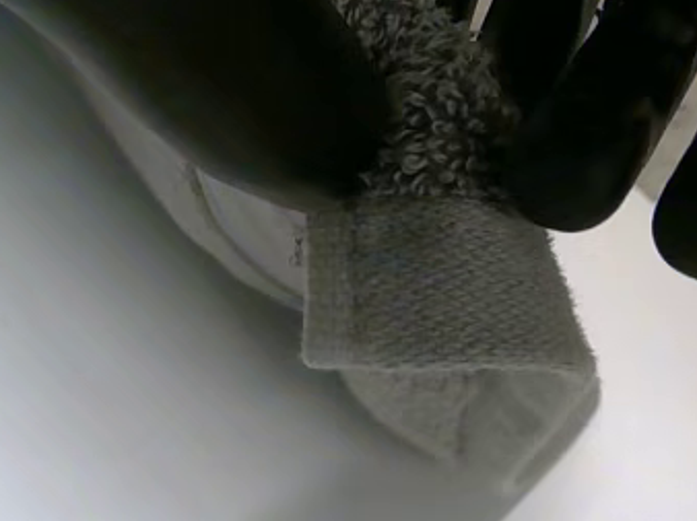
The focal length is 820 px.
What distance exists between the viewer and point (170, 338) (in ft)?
1.098

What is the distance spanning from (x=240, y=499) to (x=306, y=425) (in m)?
0.047

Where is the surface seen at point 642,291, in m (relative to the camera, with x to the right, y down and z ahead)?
(0.210, 0.022, 0.561)

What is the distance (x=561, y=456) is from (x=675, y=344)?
0.185m

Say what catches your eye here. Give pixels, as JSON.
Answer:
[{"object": "towel", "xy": [450, 305]}]

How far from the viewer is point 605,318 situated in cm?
50.5

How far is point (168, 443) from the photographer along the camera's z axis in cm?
30.1

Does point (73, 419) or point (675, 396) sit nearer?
point (73, 419)

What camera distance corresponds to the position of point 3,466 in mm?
272

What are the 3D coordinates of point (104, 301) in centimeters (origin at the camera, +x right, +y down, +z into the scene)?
(-9.5, 1.6, 33.4)

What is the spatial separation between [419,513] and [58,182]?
20.8cm

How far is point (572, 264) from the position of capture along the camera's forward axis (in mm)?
539

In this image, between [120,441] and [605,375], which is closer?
[120,441]

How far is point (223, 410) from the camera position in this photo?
1.057ft

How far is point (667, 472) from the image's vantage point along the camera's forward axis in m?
0.415

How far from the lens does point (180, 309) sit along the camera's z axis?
1.140ft

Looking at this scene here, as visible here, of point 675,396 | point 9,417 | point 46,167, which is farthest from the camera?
point 675,396

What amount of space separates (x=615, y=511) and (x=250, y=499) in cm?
18.4
